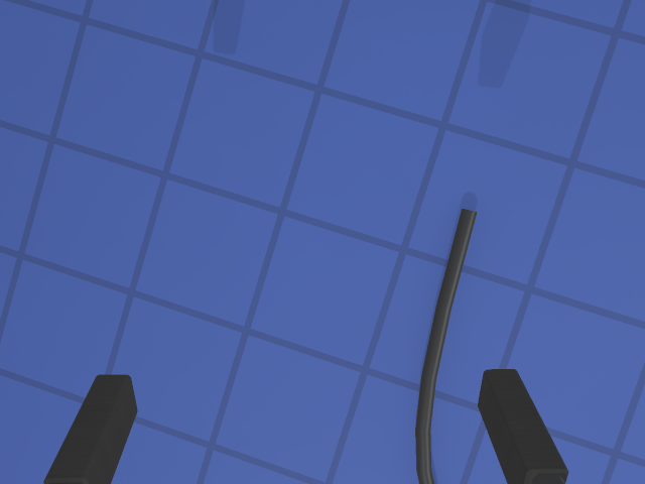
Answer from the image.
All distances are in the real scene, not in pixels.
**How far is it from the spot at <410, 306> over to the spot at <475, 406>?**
4.1 cm

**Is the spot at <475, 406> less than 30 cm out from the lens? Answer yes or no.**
yes

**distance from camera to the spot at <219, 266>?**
19.7 cm

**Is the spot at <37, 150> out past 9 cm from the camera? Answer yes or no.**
yes

